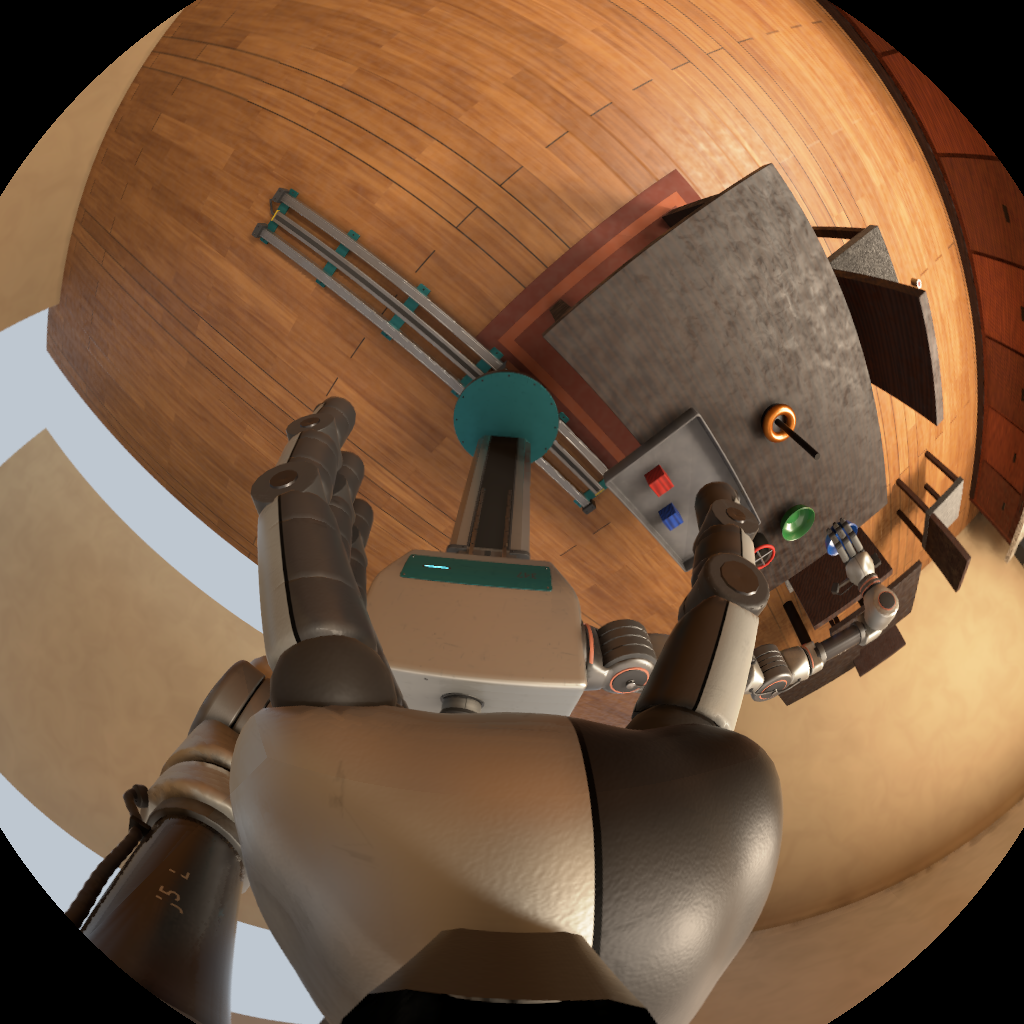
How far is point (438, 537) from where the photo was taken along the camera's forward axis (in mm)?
2179

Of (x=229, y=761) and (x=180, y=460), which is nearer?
(x=229, y=761)

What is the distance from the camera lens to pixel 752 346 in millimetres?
726

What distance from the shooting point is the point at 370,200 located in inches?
41.66

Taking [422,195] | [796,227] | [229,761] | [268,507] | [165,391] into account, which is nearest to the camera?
[268,507]

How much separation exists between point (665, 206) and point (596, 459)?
1.258m

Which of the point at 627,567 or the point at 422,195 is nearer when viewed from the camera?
the point at 422,195

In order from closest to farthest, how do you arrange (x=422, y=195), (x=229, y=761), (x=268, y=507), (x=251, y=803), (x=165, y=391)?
(x=251, y=803) < (x=268, y=507) < (x=229, y=761) < (x=422, y=195) < (x=165, y=391)

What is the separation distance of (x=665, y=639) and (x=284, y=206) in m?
2.146

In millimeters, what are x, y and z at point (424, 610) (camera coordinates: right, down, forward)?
(-136, 154, 540)

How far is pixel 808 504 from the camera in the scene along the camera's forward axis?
1.005m

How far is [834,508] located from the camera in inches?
39.57

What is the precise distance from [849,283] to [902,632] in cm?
422.8

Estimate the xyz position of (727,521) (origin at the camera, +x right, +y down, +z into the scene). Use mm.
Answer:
(72, 3, 106)

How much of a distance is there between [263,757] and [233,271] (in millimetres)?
2214

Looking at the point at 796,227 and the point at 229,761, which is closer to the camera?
the point at 229,761

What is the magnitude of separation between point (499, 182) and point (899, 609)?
3.511 meters

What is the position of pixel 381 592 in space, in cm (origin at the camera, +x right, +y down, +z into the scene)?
(-21.4, 13.2, 55.9)

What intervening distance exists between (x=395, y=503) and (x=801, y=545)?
81.00 inches

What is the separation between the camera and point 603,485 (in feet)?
6.174

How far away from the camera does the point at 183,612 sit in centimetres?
259.6

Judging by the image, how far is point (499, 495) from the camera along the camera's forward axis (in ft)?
3.741

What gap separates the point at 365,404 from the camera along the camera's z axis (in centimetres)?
166.6
